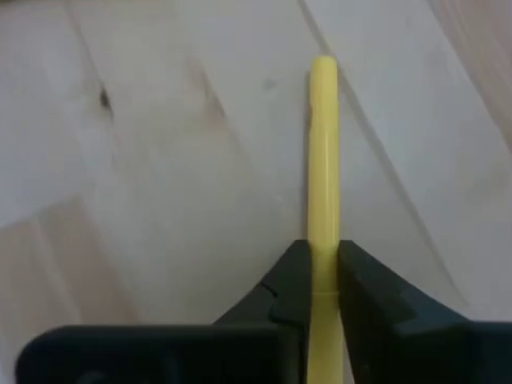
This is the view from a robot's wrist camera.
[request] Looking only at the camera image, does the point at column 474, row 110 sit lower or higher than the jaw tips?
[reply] Higher.
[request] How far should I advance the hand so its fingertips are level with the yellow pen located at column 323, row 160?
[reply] 0.8 cm.
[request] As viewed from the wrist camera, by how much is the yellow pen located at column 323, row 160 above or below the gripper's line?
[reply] Up 2.8 cm.
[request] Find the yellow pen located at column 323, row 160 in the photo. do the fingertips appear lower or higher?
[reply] Lower.
